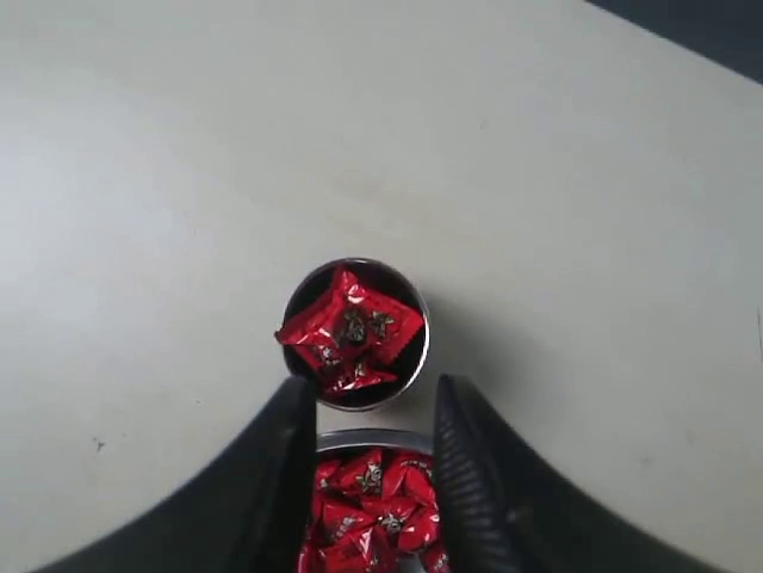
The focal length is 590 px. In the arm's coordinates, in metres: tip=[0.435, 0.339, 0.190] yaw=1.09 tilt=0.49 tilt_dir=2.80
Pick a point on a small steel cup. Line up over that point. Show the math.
Small steel cup: pixel (377, 275)
Going straight down, the gripper lands at: (395, 374)
Offset right in the image: about -0.009 m
Offset up in the image: about 0.043 m
Image right, in the arm's axes = (cos(yaw), sin(yaw)) = (cos(1.09), sin(1.09)) = (0.462, 0.887)
Image up, in the arm's axes = (-sin(yaw), cos(yaw)) = (-0.887, 0.462)
Move = offset right * image right + offset up * image up = -0.009 * (0.462, 0.887) + 0.043 * (-0.887, 0.462) = (-0.042, 0.012) m
Goal = tip + move = (0.435, 0.339) + (-0.042, 0.012) = (0.393, 0.351) m
Length of the move = sqrt((-0.042)^2 + 0.012^2) = 0.044 m
Lined up to begin with (within 0.02 m)? 0.044 >= 0.02, so no
